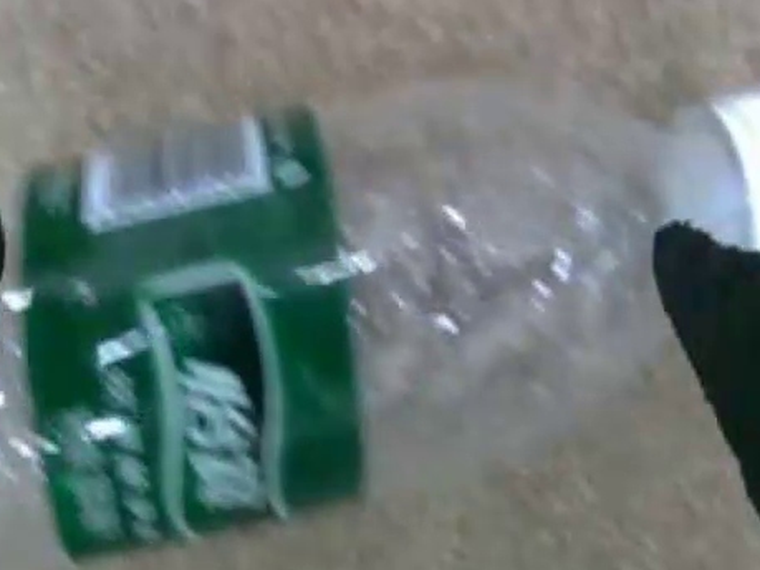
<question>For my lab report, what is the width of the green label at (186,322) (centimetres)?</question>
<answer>5.2 centimetres</answer>
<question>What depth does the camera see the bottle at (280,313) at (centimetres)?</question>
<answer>12.9 centimetres</answer>
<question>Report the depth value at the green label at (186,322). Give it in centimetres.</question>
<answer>12.8 centimetres</answer>
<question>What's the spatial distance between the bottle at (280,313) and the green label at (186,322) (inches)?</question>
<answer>0.6 inches</answer>
